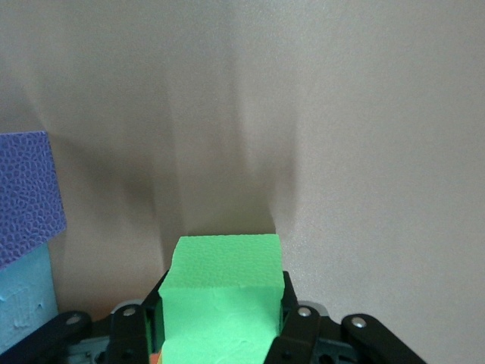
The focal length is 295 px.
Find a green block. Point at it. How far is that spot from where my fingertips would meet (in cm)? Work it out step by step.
Where the fingertips would meet: pixel (226, 296), depth: about 16.4 cm
Green block: pixel (220, 293), depth: about 12.4 cm
Forward = object depth - fingertip depth = 12.4 - 16.4 = -4.0 cm
Right of the fingertips: about 0.0 cm
Down from the fingertips: about -1.7 cm
Straight-line distance = sqrt(forward^2 + right^2 + down^2) = sqrt((-4.0)^2 + 0.0^2 + (-1.7)^2) = 4.3 cm
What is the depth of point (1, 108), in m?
0.166
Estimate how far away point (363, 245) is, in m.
0.185
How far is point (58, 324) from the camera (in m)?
0.105
